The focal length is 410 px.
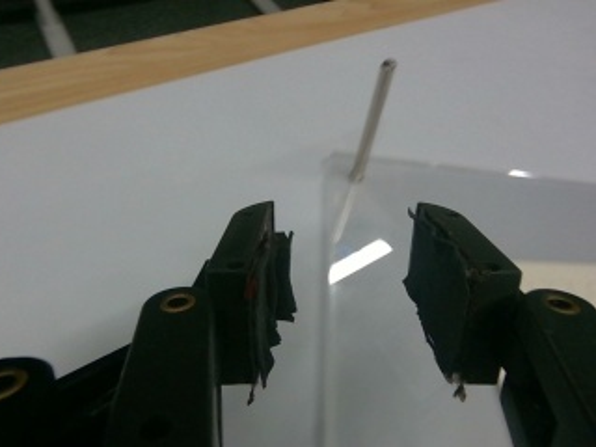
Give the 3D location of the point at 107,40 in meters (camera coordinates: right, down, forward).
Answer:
(-0.662, -0.637, 1.411)

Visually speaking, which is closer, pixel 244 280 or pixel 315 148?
pixel 244 280

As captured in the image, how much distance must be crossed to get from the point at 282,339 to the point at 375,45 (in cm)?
24.8

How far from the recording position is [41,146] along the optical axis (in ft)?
0.718

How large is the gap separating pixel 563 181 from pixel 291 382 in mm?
203

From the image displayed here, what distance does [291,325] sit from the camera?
17.0 centimetres

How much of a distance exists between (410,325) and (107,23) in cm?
168.2

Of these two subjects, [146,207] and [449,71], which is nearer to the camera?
[146,207]

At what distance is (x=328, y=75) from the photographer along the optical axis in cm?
28.3

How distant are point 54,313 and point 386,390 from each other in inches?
5.35

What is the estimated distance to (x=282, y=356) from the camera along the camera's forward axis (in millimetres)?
162

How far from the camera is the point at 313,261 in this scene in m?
0.190

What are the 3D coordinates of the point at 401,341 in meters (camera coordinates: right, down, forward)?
(0.044, 0.050, 0.169)

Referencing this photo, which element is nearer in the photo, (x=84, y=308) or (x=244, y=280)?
(x=244, y=280)

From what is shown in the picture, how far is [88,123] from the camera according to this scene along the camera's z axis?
0.763ft

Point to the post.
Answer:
(373, 112)

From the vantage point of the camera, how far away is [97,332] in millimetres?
162

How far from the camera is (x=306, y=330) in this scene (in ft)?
0.554
